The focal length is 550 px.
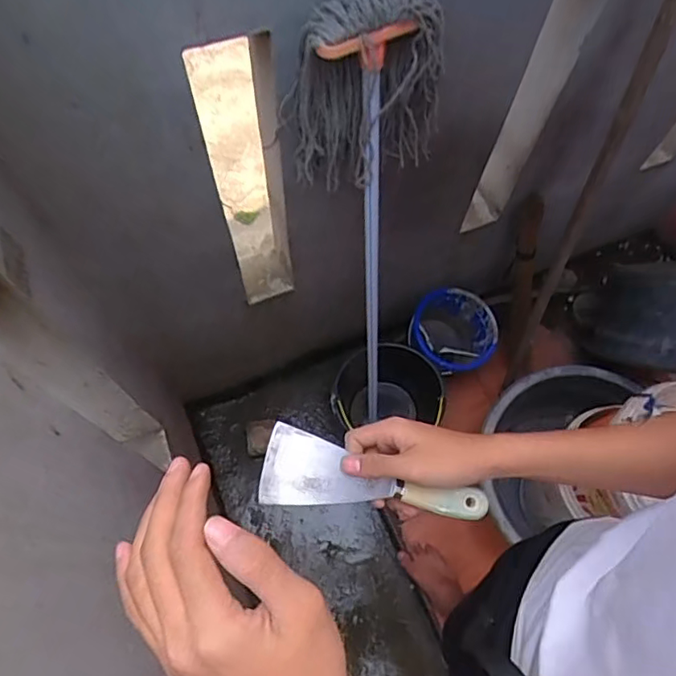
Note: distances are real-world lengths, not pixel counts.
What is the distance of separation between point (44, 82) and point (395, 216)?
79.0 cm

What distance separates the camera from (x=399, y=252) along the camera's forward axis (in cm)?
139.8

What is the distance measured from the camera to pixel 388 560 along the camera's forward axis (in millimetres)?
1476

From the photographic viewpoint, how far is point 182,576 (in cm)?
25.6

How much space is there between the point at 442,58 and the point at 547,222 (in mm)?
837

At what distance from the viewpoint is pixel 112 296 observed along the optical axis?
2.983 ft

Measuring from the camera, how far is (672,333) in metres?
1.267

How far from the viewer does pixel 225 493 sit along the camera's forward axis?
4.941ft

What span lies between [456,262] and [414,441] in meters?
1.051

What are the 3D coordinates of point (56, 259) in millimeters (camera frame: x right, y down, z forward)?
(-395, -110, 788)

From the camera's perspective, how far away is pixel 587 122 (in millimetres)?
1064

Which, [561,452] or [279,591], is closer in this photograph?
[279,591]

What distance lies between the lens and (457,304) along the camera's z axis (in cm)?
158.9

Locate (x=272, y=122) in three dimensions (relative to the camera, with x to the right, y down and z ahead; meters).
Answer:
(-0.090, -0.299, 0.774)

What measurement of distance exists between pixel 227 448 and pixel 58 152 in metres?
1.048

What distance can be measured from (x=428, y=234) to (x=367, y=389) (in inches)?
18.33

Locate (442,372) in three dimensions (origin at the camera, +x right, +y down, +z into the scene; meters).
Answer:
(0.281, 0.093, 1.464)

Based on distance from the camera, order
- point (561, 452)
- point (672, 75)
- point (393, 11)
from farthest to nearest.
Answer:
point (672, 75), point (393, 11), point (561, 452)

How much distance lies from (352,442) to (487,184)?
848 mm

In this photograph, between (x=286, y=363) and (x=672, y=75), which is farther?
(x=286, y=363)

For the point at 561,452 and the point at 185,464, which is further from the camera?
the point at 561,452

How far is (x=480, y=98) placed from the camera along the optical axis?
826 mm

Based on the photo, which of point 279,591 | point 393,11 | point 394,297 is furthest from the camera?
point 394,297
